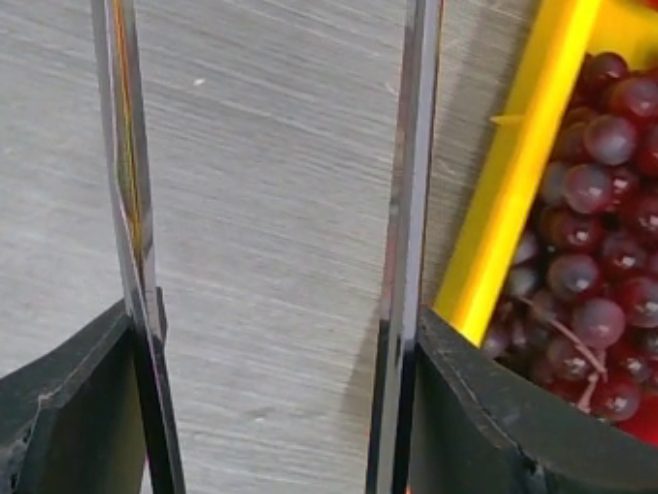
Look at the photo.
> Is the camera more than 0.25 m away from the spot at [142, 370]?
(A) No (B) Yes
(A) No
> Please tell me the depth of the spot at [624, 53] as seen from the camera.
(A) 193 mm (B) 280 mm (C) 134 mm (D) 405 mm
(D) 405 mm
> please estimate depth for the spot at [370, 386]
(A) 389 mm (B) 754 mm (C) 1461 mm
(A) 389 mm
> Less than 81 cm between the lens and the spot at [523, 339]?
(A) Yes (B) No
(A) Yes
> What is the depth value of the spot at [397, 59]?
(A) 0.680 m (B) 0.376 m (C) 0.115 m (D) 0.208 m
(B) 0.376 m
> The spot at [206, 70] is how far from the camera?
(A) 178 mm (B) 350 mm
(B) 350 mm
